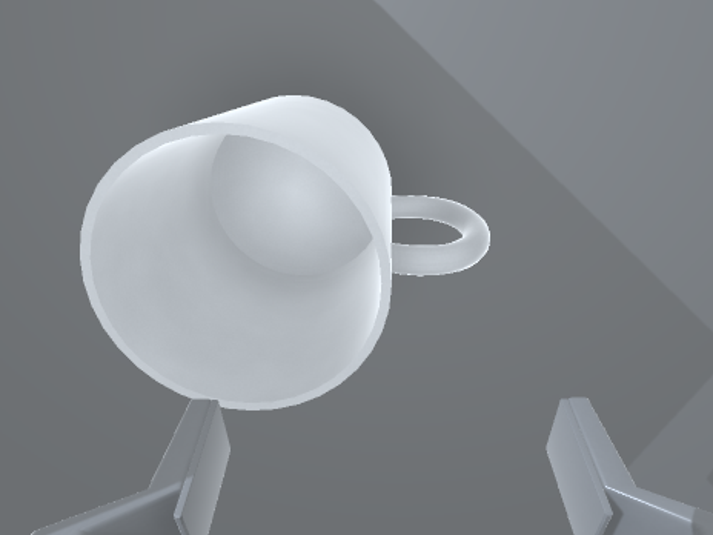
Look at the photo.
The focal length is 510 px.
From where the camera sits, does the spot at 426,306 lie nearer than the spot at 640,108?
A. Yes
B. No
B
From where the camera sits, does the spot at 162,136 lie nearer than the mug located at 257,251?
A. No
B. Yes
B
From where the camera sits, does the spot at 357,463 lie nearer than the spot at 74,126?
A. Yes
B. No
B
